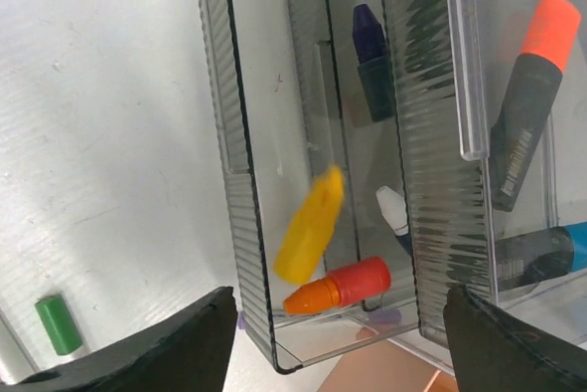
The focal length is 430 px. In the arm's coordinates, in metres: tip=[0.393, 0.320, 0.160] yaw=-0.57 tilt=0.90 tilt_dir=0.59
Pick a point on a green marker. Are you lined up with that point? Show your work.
Green marker: at (61, 328)
Going straight down, the gripper lands at: (277, 269)
Offset right in the image ~ -0.099 m
Offset up in the image ~ -0.034 m
Image right, in the arm's axes = (cos(yaw), sin(yaw)) = (cos(-0.57), sin(-0.57)) = (0.842, -0.540)
Image up, in the arm's axes = (-sin(yaw), cos(yaw)) = (0.540, 0.842)
Move = offset right * image right + offset up * image up = -0.099 * (0.842, -0.540) + (-0.034) * (0.540, 0.842) = (-0.102, 0.025) m
Goal = tip + move = (0.393, 0.320) + (-0.102, 0.025) = (0.291, 0.345) m
Distance to move = sqrt((-0.102)**2 + 0.025**2) = 0.105 m
Lined up (within 0.02 m)? 0.105 >= 0.02, so no
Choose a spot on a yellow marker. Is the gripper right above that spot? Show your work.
Yellow marker: at (313, 221)
Going straight down, the gripper lands at: (277, 269)
Offset right in the image ~ 0.017 m
Offset up in the image ~ 0.023 m
Image right, in the arm's axes = (cos(yaw), sin(yaw)) = (cos(-0.57), sin(-0.57)) = (0.842, -0.540)
Image up, in the arm's axes = (-sin(yaw), cos(yaw)) = (0.540, 0.842)
Move = offset right * image right + offset up * image up = 0.017 * (0.842, -0.540) + 0.023 * (0.540, 0.842) = (0.027, 0.010) m
Goal = tip + move = (0.393, 0.320) + (0.027, 0.010) = (0.420, 0.330) m
Distance to move = sqrt(0.027**2 + 0.010**2) = 0.029 m
Lined up (within 0.02 m)? 0.029 >= 0.02, so no
